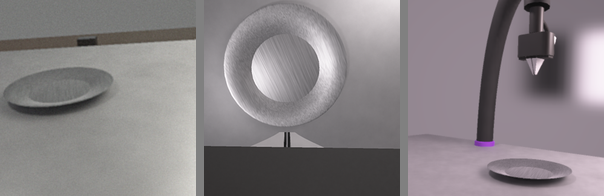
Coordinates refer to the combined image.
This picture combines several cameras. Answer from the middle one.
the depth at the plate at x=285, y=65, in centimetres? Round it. approximately 36 cm
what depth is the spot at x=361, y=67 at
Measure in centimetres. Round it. approximately 38 cm
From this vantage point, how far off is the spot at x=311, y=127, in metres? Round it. approximately 0.41 m
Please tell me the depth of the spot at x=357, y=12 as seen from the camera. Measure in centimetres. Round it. approximately 35 cm
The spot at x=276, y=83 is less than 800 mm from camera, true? yes
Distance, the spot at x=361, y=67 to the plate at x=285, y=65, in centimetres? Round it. approximately 15 cm
